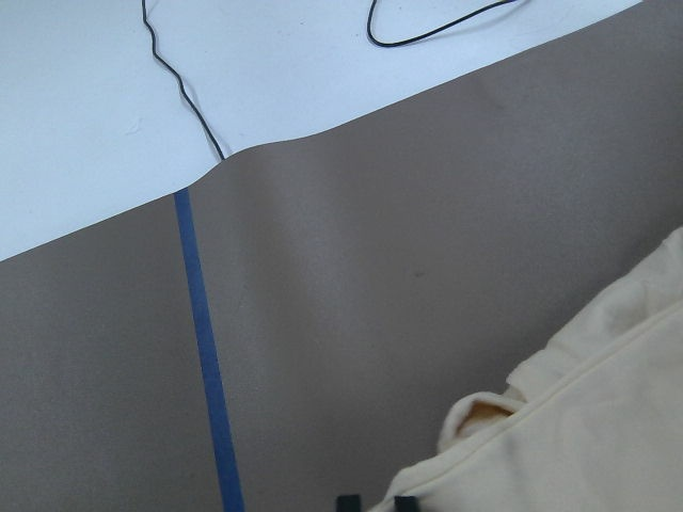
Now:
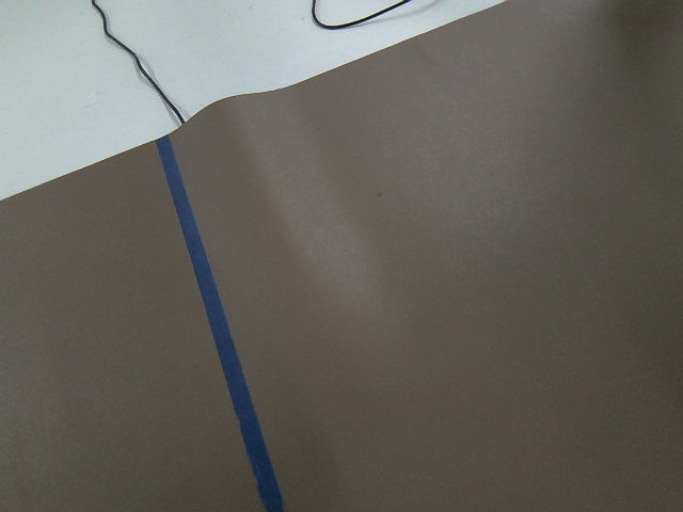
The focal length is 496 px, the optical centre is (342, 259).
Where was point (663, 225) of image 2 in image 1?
out of view
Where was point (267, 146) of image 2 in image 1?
[296, 203]
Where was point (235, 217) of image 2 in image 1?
[255, 288]
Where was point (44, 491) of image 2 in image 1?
out of view
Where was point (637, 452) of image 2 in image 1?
out of view
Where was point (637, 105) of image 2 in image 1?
out of view
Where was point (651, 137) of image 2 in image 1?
out of view
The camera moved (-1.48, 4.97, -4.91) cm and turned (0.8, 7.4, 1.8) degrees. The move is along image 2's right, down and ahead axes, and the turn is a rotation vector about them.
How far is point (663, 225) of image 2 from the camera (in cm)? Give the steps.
In image 1: out of view, so can't triangulate
Estimated depth ≈ 28.0 cm
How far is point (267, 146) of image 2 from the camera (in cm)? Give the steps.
In image 1: (296, 203)
Lens distortion: small
Corrected for the turn = (296, 203) rotated by (-0.8, -7.4, -1.8) degrees = (229, 211)
Shift in y = 211 − 146 = 65 px
Pixels from centre = 211 − 259 = -48 px
Depth = (focal length × move down − pixels from centre × move ahead) / shift = (496 × 4.97 − (-48) × (-4.91)) / 65 = (2465.12 − 235.68) / 65 = 2229.44 / 65 = 34.3 cm
